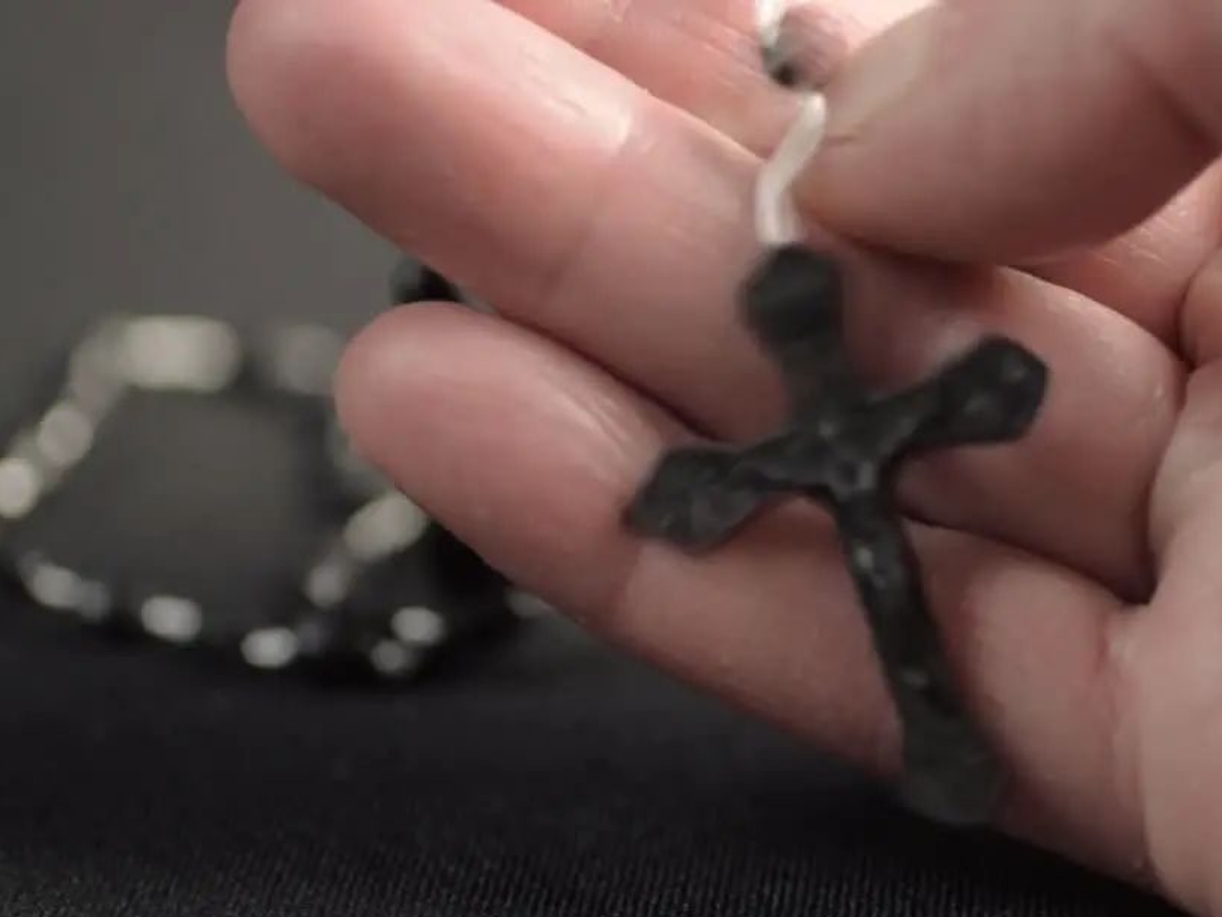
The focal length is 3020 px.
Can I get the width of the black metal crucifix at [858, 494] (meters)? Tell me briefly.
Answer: Width-wise, the black metal crucifix at [858, 494] comes in at 0.027 m.
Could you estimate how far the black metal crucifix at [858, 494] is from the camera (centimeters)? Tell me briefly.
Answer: The range from the camera to the black metal crucifix at [858, 494] is 19.7 cm.
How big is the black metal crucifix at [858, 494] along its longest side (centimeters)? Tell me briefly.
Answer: The length of the black metal crucifix at [858, 494] is about 3.9 cm.
